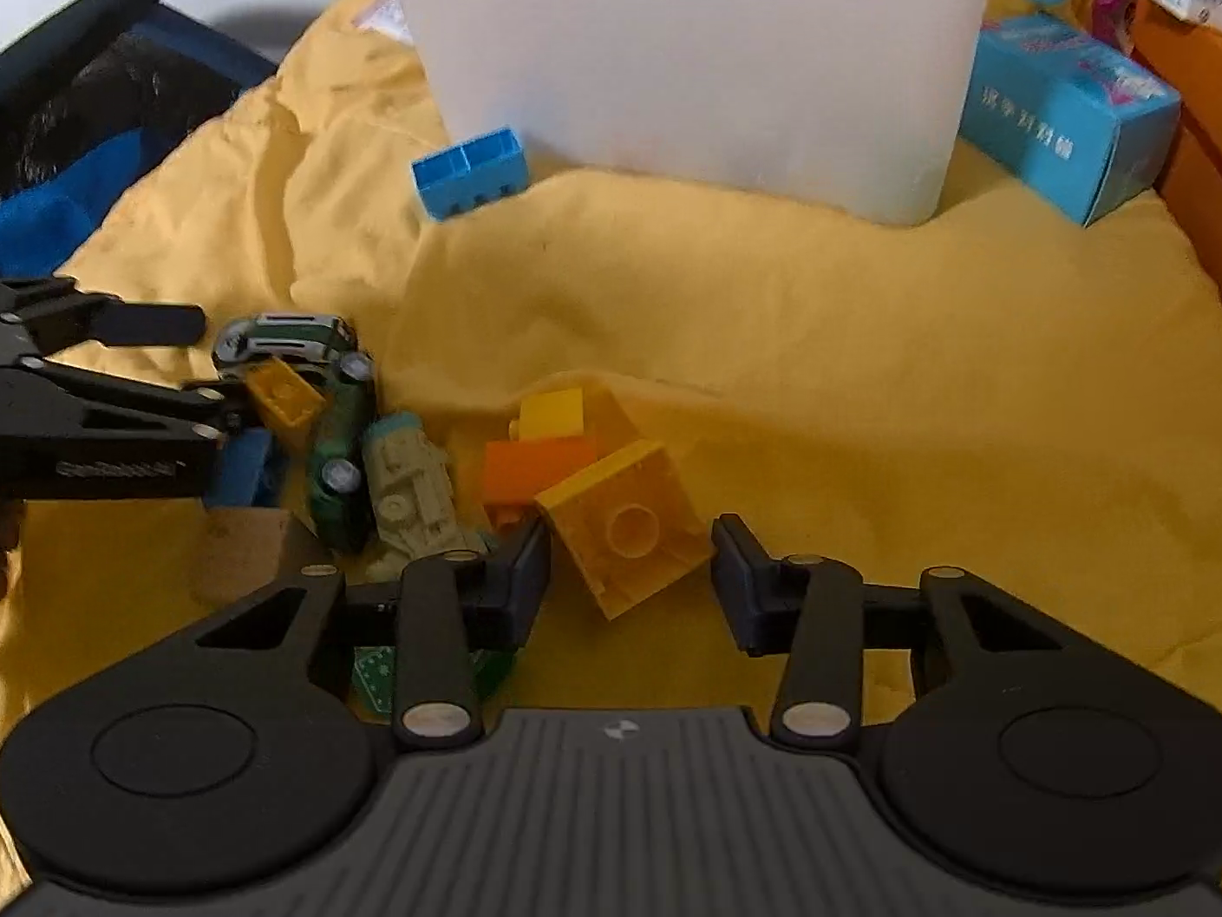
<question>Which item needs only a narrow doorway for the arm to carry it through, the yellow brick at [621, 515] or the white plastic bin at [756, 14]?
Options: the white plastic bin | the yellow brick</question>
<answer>the yellow brick</answer>
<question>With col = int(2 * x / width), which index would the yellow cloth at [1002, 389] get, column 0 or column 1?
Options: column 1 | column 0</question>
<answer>column 1</answer>
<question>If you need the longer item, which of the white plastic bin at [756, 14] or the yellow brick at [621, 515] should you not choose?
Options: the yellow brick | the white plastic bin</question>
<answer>the yellow brick</answer>
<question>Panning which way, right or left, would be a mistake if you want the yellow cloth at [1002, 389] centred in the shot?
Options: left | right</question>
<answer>left</answer>
